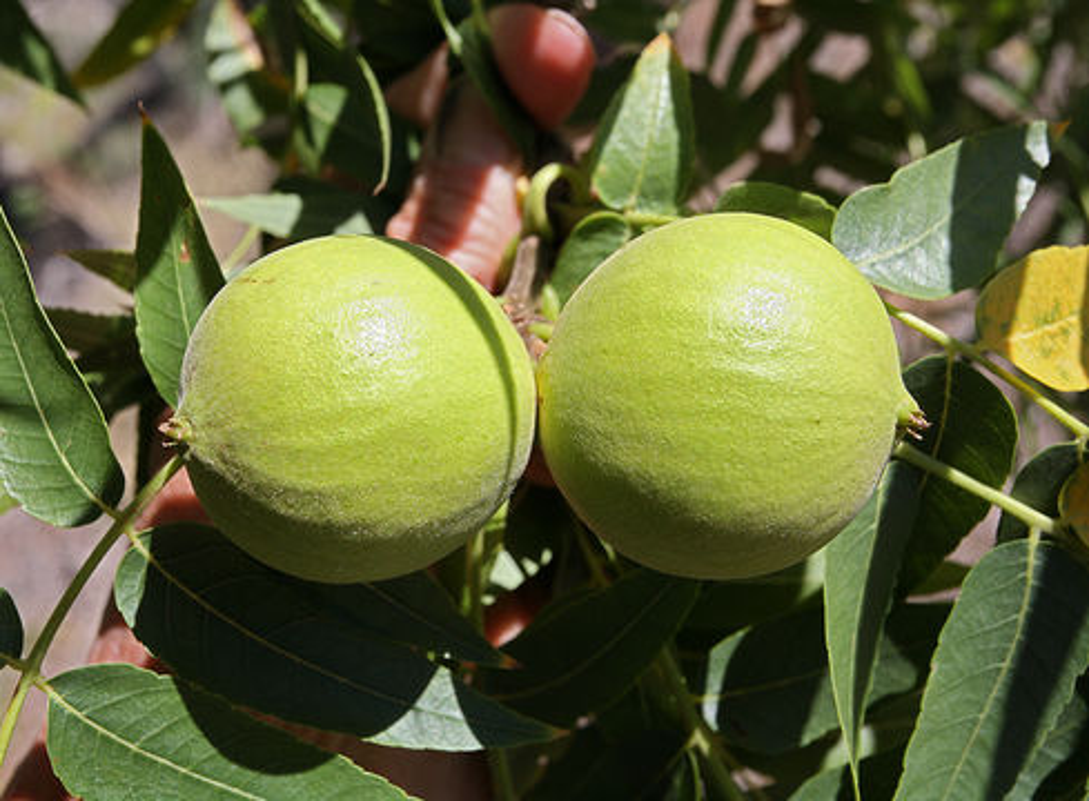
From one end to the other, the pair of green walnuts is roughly 86 mm.
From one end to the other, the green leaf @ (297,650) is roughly 58 mm.
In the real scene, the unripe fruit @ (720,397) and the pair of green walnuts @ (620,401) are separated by 12 mm, point to point.
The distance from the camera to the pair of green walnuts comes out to 185 mm.
